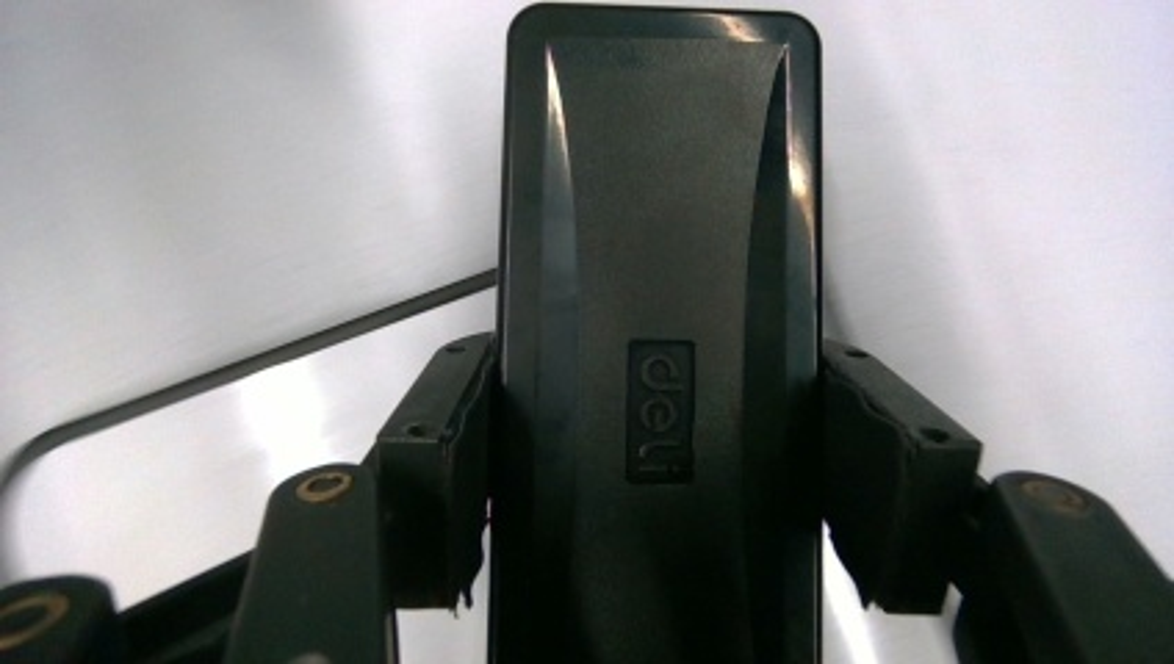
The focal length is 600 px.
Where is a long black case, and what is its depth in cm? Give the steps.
Pixel: (657, 463)
Edge pixels: (502, 334), (818, 334)
Size in pixels = 818 - 502 = 316 px
Physical size ≈ 4.1 cm
Distance = focal length × physical size / size in pixels = 600 × 4.1 / 316 = 7.8 cm
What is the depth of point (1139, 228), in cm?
13.3
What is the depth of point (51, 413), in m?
0.110
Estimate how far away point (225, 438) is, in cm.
11.0
